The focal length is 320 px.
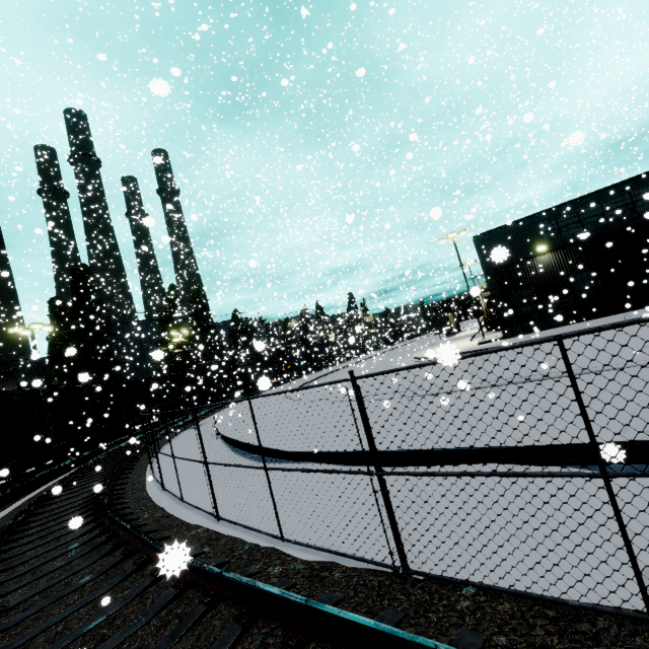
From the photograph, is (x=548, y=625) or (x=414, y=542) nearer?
(x=548, y=625)

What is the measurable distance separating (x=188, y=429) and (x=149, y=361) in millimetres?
25676

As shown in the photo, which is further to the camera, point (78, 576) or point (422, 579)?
point (78, 576)

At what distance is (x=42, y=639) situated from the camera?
12.3 ft

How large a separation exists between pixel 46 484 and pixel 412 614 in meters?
18.8

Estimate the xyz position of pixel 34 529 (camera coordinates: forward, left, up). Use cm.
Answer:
(806, 719, -510)

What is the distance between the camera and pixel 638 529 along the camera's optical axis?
10.3ft

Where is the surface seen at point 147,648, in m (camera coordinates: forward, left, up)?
(3.16, 1.73, -3.16)

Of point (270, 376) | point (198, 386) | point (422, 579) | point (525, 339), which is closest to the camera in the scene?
point (422, 579)

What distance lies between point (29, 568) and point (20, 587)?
0.71 meters

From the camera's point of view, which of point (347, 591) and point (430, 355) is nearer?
point (347, 591)

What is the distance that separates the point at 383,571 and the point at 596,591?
1.86 metres

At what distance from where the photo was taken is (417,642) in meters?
2.22

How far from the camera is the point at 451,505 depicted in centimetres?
443

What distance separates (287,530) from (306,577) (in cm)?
136

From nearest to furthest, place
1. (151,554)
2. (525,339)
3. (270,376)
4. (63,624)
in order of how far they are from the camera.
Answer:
(63,624)
(151,554)
(525,339)
(270,376)

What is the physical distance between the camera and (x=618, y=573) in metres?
2.74

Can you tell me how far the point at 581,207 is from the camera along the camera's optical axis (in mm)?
21203

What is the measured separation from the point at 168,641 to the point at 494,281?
83.5 ft

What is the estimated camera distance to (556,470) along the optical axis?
15.6 feet

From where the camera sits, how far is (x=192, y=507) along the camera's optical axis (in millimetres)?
6984

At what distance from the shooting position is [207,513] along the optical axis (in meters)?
6.29

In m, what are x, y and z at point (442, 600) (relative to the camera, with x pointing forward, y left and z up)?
(2.88, -1.05, -2.45)
